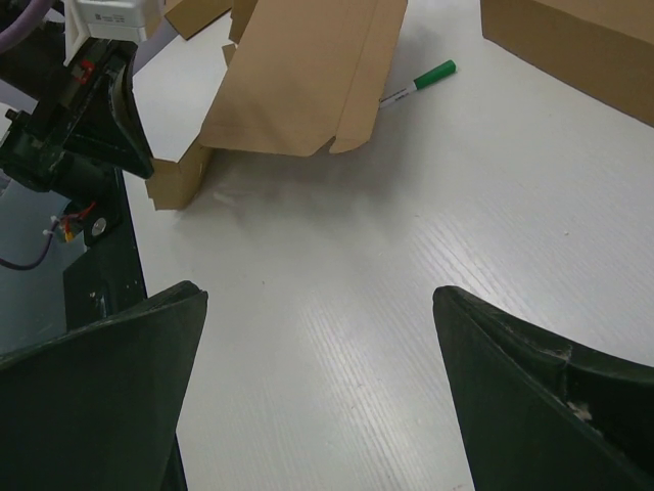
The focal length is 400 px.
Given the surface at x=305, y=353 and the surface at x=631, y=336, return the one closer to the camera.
the surface at x=631, y=336
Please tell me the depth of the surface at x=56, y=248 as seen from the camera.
about 618mm
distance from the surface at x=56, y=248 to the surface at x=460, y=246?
about 602mm
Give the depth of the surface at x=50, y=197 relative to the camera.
about 692mm
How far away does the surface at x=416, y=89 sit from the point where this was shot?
about 410mm
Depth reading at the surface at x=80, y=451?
about 73mm
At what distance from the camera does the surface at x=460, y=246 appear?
about 327mm
